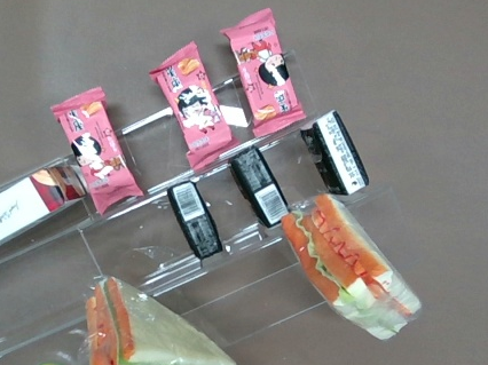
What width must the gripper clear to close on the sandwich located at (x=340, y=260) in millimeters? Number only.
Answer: 50
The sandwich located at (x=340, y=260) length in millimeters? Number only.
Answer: 136
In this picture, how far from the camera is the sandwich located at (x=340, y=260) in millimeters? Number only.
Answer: 314
